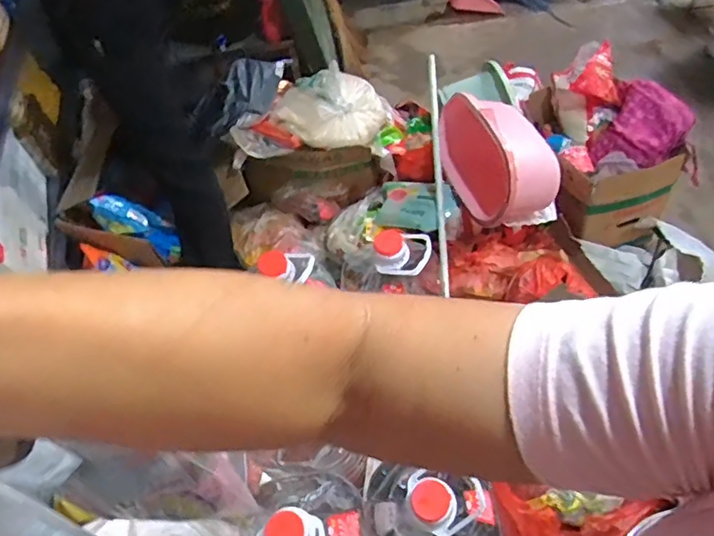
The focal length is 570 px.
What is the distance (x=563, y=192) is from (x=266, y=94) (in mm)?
839

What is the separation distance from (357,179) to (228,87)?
16.85 inches

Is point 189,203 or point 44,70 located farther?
point 44,70

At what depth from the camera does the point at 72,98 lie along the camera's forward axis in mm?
2029

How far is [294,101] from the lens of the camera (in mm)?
1662

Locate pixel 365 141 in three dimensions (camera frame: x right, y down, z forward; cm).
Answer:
(2.4, -36.0, 163.1)

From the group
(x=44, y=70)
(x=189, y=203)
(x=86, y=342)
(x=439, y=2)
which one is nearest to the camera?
(x=86, y=342)

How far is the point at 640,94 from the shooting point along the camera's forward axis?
1528 mm

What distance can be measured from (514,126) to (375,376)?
1.314 metres

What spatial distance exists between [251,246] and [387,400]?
4.789 ft

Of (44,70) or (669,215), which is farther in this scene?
(44,70)

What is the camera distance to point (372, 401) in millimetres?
243

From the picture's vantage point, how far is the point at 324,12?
199.3 centimetres

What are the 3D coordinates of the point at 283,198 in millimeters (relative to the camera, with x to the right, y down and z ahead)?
(-211, -201, 1677)

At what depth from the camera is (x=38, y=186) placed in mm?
1698

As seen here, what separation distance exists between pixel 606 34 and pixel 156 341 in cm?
270.6

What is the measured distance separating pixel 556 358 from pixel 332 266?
1.359 m

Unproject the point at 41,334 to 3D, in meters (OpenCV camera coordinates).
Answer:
(-0.100, 0.021, 0.187)

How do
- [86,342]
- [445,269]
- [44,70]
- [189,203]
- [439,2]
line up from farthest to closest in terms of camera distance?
[439,2]
[44,70]
[189,203]
[445,269]
[86,342]

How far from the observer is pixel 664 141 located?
4.788 ft

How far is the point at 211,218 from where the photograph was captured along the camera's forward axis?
1636mm

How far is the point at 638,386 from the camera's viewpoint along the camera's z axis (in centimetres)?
21.0

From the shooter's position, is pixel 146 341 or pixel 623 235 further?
pixel 623 235
